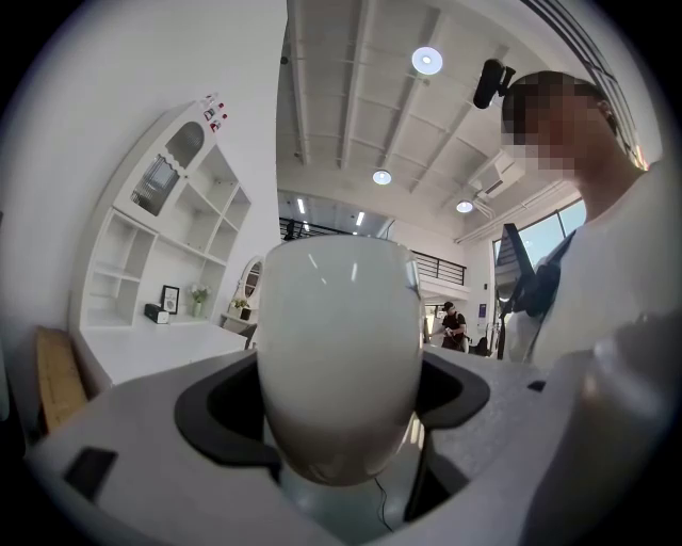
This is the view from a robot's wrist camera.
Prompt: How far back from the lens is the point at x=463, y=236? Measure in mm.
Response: It's 5406 mm away.

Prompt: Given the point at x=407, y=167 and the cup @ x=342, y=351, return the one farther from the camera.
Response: The point at x=407, y=167 is more distant.

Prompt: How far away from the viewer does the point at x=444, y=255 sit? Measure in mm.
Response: About 5539 mm from the camera.

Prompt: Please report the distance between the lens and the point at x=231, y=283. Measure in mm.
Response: That's 1680 mm.

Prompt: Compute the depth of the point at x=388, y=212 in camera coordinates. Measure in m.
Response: The point at x=388, y=212 sits about 5.503 m away.

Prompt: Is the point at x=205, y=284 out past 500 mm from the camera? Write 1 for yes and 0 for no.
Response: 1

